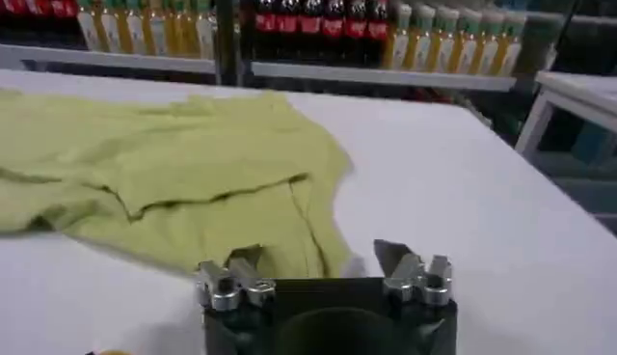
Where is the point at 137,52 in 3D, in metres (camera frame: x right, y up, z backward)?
(-0.568, 0.425, -1.027)

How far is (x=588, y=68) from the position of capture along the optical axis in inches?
68.64

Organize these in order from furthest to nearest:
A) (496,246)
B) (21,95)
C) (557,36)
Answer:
(557,36)
(21,95)
(496,246)

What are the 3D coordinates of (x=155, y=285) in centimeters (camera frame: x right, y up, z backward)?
(-10.0, -6.4, -20.2)

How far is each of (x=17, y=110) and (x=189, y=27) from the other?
709mm

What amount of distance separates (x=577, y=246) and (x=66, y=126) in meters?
0.55

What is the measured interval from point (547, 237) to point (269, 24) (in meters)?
0.96

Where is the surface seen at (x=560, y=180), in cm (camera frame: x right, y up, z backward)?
(153.5, 1.8, -195.4)

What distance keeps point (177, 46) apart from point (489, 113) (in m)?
1.14

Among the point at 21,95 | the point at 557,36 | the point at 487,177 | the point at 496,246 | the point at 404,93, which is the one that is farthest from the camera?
the point at 404,93

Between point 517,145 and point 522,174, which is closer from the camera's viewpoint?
point 522,174

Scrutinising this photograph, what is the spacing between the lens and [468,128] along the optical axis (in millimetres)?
492

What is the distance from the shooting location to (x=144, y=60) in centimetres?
101.2

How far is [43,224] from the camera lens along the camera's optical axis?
240 millimetres

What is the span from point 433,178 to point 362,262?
16.3cm

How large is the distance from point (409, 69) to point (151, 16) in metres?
0.84

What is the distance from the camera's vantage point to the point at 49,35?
3.326ft

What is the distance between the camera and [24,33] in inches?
39.70

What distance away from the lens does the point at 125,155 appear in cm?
33.9

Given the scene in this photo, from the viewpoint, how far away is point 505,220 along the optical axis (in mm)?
293

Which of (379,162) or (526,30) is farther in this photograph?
(526,30)

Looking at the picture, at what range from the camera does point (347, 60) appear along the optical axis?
106.3 cm
